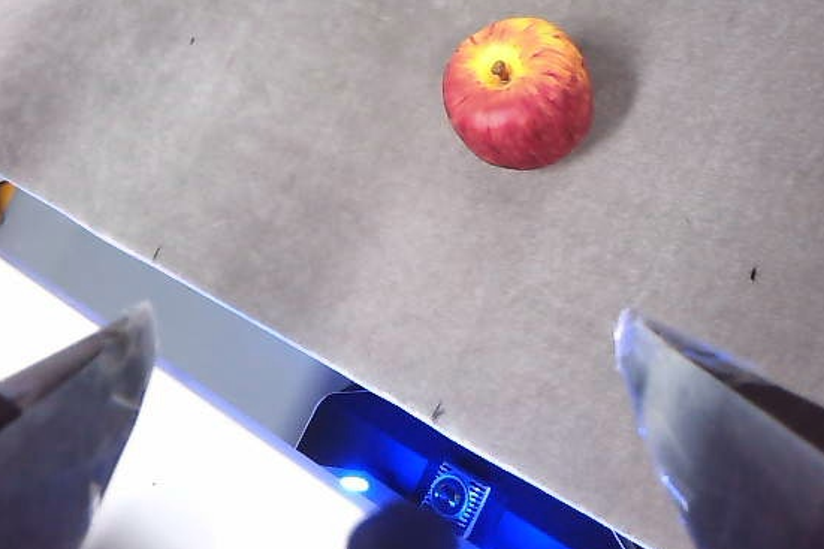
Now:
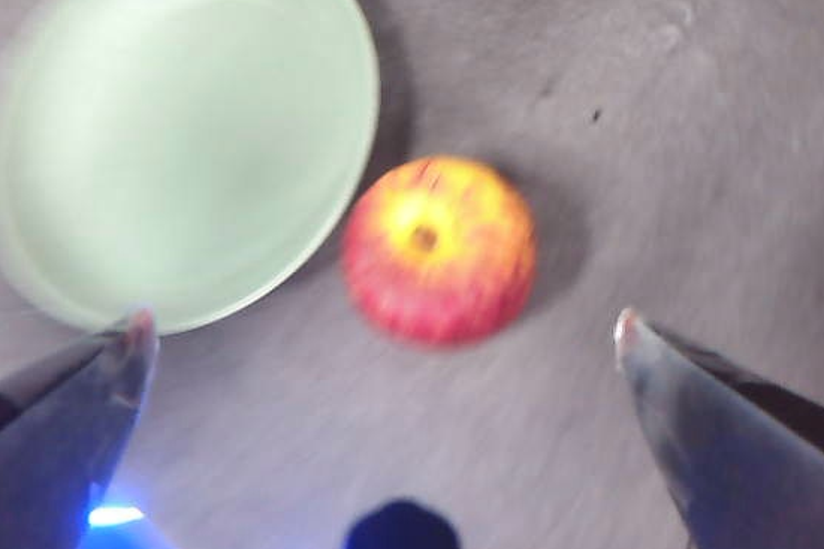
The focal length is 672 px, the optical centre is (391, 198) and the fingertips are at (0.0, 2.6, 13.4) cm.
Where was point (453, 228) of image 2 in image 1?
[521, 56]
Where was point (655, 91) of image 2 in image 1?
out of view
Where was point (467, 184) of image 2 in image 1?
[526, 25]
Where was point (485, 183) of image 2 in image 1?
[540, 23]
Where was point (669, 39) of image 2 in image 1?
out of view
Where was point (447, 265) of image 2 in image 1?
[519, 82]
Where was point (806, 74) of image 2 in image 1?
out of view
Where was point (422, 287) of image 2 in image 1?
[503, 103]
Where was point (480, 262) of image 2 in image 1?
[544, 77]
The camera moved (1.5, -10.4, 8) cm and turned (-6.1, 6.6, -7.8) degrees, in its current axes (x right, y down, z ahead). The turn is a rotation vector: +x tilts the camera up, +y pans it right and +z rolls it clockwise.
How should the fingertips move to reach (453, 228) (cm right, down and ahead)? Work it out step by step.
In image 1: (521, 56)
Lens distortion: small
With the camera's turn undone = (521, 56) rotated by (6.1, -6.6, 7.8) degrees = (468, -3)
Parallax in y = -3 - 228 = -231 px
Pixels from centre = -3 - 198 = -201 px
Depth = (focal length * move down - pixels from centre * move ahead) / parallax = (672 * (-10.4) - (-201) * 8) / (-231) = (-6988.8 - (-1608)) / (-231) = -5380.8 / (-231) = 23.3 cm
Right of the camera = (x - centre x) * depth / focal length = (453 - 391) * 23.3 / 672 = 2.1 cm
Down from the camera = (y - centre y) * depth / focal length = (228 - 198) * 23.3 / 672 = 1.0 cm
Offset = (right, down, depth) - fingertips = (2.1, 1.0, 23.3) - (0.0, 2.6, 13.4) = (2.1, -1.6, 9.9) cm
Between the fingers? no
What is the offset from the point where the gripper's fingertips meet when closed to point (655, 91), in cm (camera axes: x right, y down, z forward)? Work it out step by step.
In image 1: out of view, so can't triangulate
Depth by eye ~ 29.1 cm
Right of the camera = (x - centre x) * depth / focal length = (655 - 391) * 29.1 / 672 = 11.4 cm
Down from the camera = (y - centre y) * depth / focal length = (91 - 198) * 29.1 / 672 = -4.6 cm
Offset = (right, down, depth) - fingertips = (11.4, -4.6, 29.1) - (0.0, 2.6, 13.4) = (11.4, -7.2, 15.7) cm
Between the fingers? no
